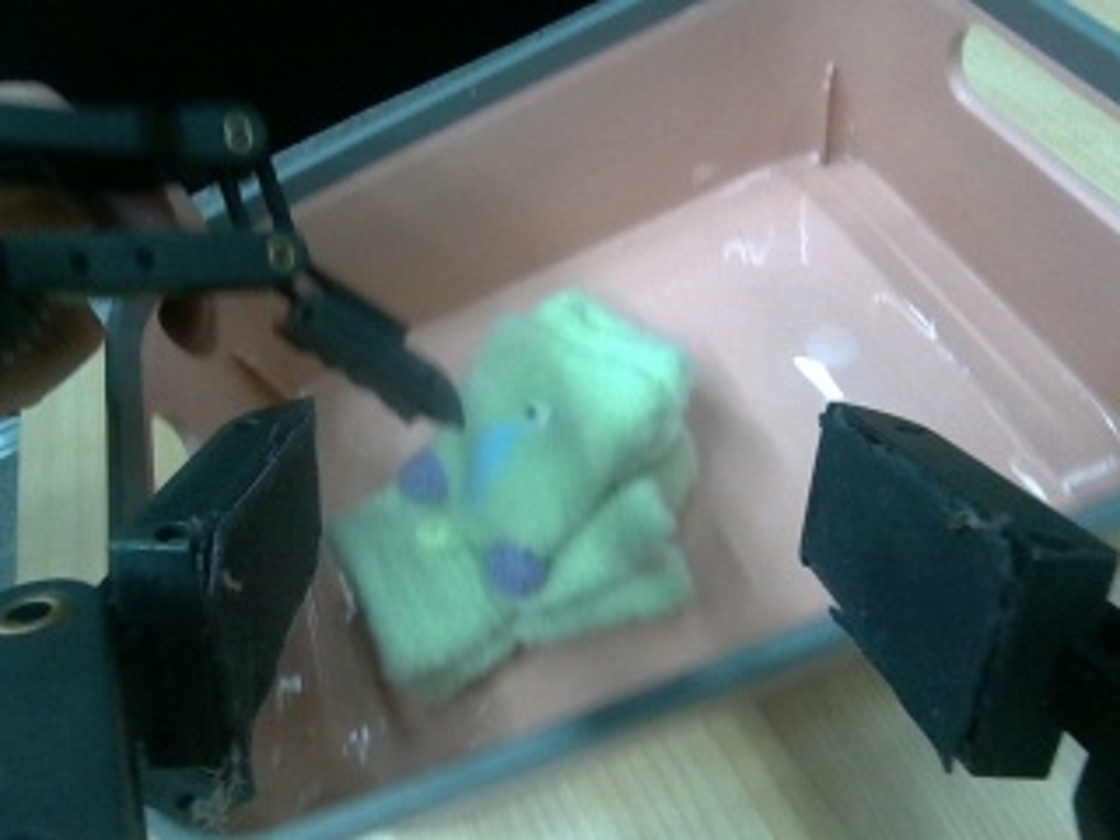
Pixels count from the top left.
Checking: how far is the green cloth at (509, 551) from my camera right now? Give it in cm. Digits only.
20.3

how wide the green cloth at (509, 551) is? Give it in cm. Digits only.
10.2

